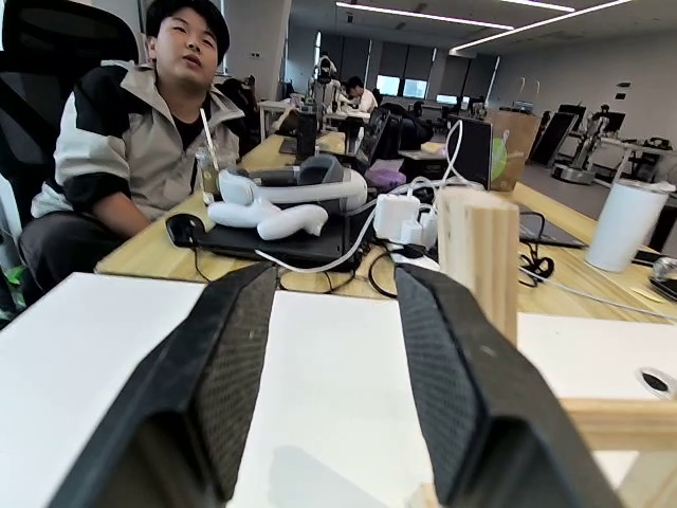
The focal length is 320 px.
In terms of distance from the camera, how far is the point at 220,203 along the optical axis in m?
0.627

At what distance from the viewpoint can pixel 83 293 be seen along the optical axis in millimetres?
429

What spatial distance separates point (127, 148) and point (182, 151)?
133mm

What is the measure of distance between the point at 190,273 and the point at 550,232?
0.851m

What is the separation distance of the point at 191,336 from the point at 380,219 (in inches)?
22.43

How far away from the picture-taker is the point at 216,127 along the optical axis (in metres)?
0.939

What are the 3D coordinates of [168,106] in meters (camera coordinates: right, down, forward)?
(-0.457, -0.423, 0.877)

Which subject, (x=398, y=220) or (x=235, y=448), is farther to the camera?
(x=398, y=220)

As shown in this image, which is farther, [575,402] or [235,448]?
[575,402]

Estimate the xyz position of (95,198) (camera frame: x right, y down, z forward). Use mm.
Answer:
(-586, -154, 783)

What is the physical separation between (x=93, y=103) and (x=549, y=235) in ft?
3.881

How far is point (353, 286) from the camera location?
1.710 feet

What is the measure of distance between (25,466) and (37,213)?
88.4 cm

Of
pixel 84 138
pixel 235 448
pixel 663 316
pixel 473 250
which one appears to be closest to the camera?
pixel 235 448

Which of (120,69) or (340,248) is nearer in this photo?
(340,248)

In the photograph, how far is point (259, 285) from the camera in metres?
0.086

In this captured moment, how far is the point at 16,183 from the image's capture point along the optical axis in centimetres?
90.5

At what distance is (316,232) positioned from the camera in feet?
1.951

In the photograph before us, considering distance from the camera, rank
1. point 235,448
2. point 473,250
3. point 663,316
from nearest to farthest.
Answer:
point 235,448 → point 473,250 → point 663,316

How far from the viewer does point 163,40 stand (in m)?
0.809

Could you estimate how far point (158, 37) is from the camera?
81.4cm

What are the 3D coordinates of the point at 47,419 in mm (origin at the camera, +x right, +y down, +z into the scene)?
(-247, 135, 272)

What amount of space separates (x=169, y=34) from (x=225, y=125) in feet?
0.804
